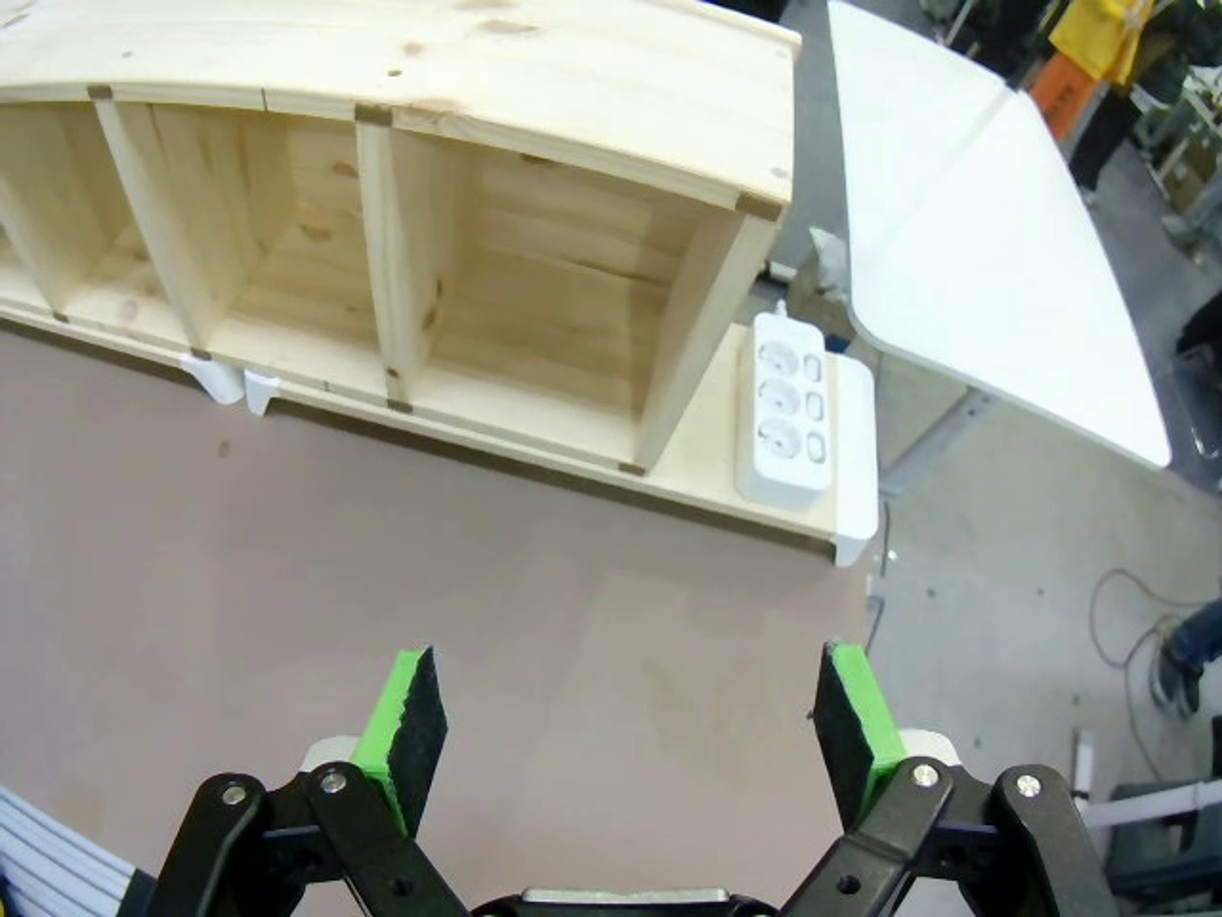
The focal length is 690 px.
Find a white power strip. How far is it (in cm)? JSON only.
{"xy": [783, 373], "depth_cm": 57.9}
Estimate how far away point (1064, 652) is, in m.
1.66
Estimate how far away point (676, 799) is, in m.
0.49
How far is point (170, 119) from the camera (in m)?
0.35
